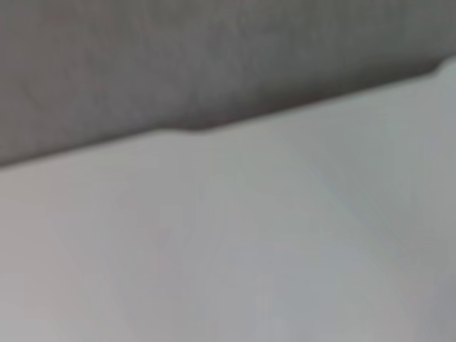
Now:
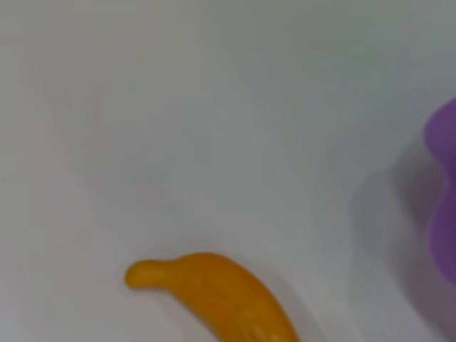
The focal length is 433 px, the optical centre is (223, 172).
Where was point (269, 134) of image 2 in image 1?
[372, 282]
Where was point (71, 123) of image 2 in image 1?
[200, 243]
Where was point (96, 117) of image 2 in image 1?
[221, 242]
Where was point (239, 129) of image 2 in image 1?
[344, 272]
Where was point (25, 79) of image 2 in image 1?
[167, 203]
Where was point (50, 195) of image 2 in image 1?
[177, 301]
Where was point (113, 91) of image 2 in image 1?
[237, 223]
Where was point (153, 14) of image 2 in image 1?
[274, 168]
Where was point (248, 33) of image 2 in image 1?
[354, 194]
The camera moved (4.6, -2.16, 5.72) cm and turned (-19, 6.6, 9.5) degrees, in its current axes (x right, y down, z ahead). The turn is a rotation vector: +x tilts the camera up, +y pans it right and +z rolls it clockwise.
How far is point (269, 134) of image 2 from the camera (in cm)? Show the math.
Match in image 1: (372, 282)
Lens distortion: small
Corrected for the turn = (372, 282) rotated by (19, -6.6, -9.5) degrees = (319, 115)
Parallax in x = 319 − 269 = 50 px
Pixels from centre = 319 − 223 = 96 px
Depth = (focal length × move right − pixels from centre × move ahead) / parallax = (433 × 4.6 − 96 × 5.72) / 50 = (1991.8 − 549.12) / 50 = 1442.68 / 50 = 28.9 cm
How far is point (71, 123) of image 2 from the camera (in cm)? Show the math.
Match in image 1: (200, 243)
Lens distortion: small
Corrected for the turn = (200, 243) rotated by (19, -6.6, -9.5) degrees = (149, 106)
Parallax in x = 149 − 71 = 78 px
Pixels from centre = 149 − 223 = -74 px
Depth = (focal length × move right − pixels from centre × move ahead) / parallax = (433 × 4.6 − (-74) × 5.72) / 78 = (1991.8 − (-423.28)) / 78 = 2415.08 / 78 = 31.0 cm
